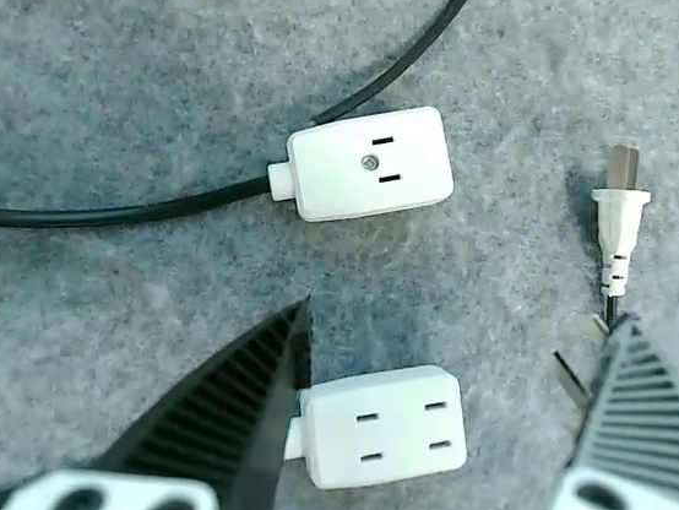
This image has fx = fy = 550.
Operator: What's the distance to the white outlet at [381, 428] from the camera position, in mm?
Robot: 174 mm
Operator: Camera-to-loose plug at [622, 220] range, in mm?
Robot: 196 mm
Operator: what depth is point [94, 484] at
(in mm)
Robot: 77 mm
Operator: What's the depth of point [152, 383] in this frame, in mm?
Robot: 199 mm
Operator: Depth reading at point [478, 309], in mm?
Robot: 204 mm
Operator: what depth is point [487, 481] at
(in mm)
Robot: 195 mm
